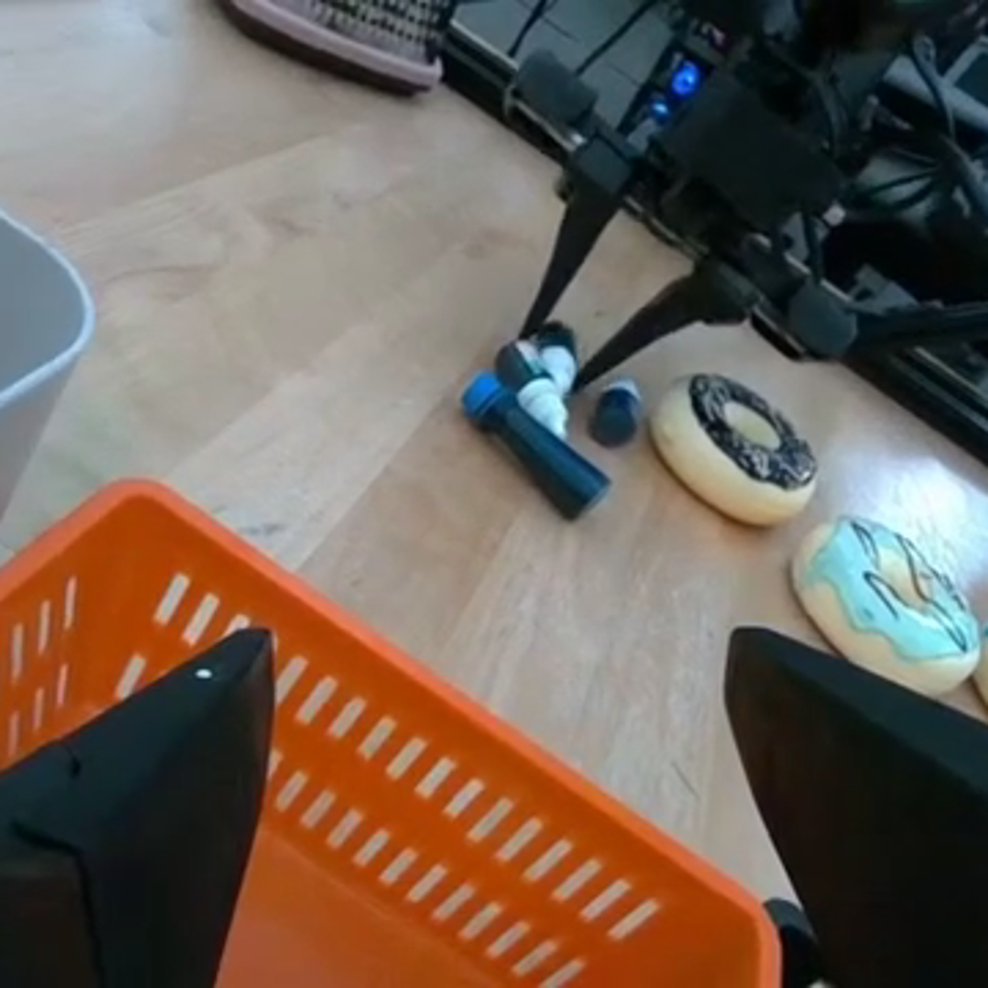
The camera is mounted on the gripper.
### How far must the jaws travel forward to reach the level of the orange basket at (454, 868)?
5.3 centimetres

### Which way should you move, and how far in each direction, so you point directly at the orange basket?
0.2 centimetres left, 8.1 centimetres down

